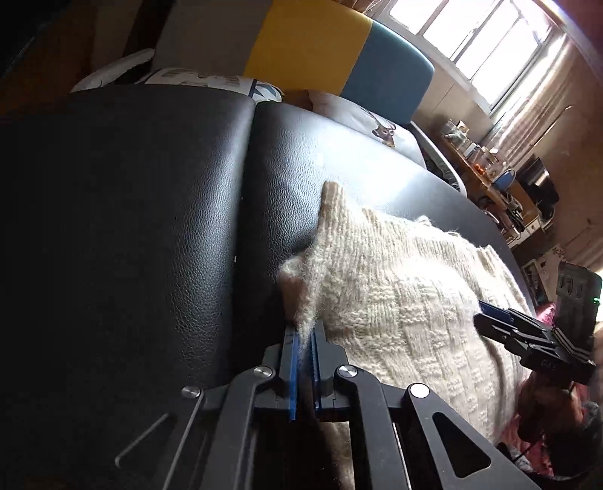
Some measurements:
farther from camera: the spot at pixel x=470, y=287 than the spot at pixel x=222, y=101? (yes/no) No
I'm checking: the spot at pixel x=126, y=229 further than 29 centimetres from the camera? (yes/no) No
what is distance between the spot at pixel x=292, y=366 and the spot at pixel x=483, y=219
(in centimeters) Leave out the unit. 75.3
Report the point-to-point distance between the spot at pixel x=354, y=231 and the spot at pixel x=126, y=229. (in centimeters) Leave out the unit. 17.7
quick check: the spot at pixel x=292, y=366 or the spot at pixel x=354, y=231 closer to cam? spot at pixel x=292, y=366
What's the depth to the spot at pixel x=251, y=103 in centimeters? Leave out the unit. 30.9
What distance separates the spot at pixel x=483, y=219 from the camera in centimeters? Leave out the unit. 54.5
